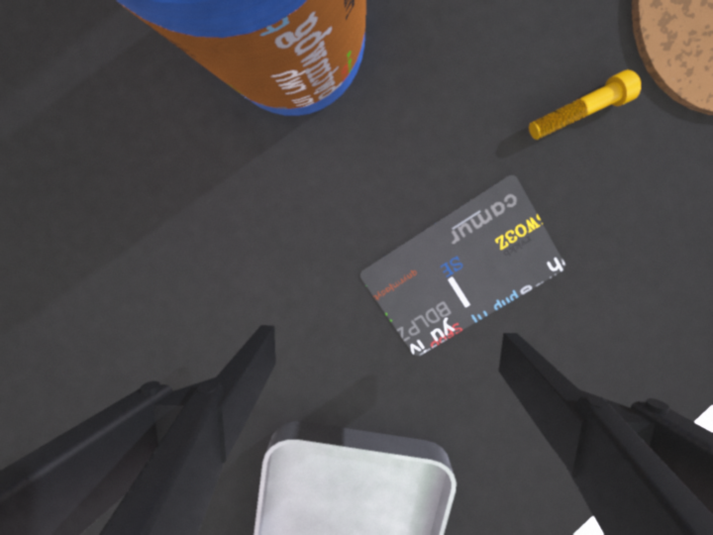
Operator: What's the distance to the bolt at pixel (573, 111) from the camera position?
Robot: 14.8 centimetres
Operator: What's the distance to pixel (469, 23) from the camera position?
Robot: 15.0 centimetres
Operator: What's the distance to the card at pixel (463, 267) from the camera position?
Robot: 17.3 centimetres
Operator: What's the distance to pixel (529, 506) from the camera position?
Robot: 20.5 centimetres
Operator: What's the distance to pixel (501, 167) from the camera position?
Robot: 16.3 centimetres
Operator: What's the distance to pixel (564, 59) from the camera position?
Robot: 15.2 centimetres
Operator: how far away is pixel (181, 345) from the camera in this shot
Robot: 18.5 centimetres
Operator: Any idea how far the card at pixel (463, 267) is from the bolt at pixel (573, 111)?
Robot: 7.9 centimetres
